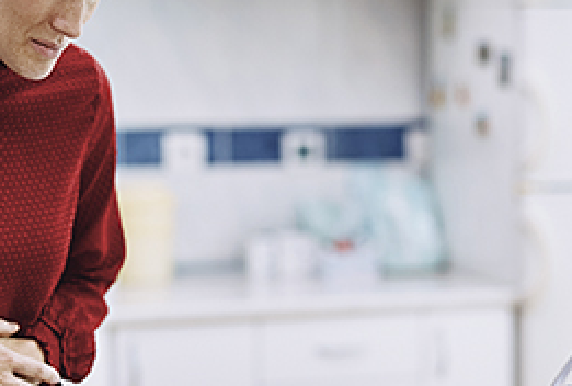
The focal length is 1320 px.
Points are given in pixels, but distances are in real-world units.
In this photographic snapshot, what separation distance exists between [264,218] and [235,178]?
0.15 meters

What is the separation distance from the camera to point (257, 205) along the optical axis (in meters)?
3.98

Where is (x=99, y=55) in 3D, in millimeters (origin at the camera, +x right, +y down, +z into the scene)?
(-532, -391, 3784)

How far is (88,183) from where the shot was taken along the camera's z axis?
2.00 m

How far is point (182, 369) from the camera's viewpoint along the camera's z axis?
338 centimetres

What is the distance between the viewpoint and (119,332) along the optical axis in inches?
131

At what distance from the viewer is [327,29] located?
4.02 metres

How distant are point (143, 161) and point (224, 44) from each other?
422 millimetres

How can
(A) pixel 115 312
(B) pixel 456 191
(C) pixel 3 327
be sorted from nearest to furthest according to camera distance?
(C) pixel 3 327 → (A) pixel 115 312 → (B) pixel 456 191

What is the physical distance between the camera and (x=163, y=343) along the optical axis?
11.0 ft

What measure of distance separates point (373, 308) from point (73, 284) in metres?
1.61

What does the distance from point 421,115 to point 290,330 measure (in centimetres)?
100

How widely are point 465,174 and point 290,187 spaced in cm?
54

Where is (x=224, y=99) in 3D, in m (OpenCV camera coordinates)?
(-0.18, -0.28, 3.93)

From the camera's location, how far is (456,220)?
3.93 meters

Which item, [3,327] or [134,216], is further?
[134,216]

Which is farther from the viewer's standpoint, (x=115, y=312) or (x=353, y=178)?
(x=353, y=178)

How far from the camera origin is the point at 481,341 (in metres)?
3.59

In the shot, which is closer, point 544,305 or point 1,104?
point 1,104

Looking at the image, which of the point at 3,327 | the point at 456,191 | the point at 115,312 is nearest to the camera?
the point at 3,327

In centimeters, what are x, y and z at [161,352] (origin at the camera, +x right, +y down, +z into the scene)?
(-32, 40, 336)

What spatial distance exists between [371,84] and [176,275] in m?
0.85

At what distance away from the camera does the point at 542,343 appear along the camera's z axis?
11.9 feet
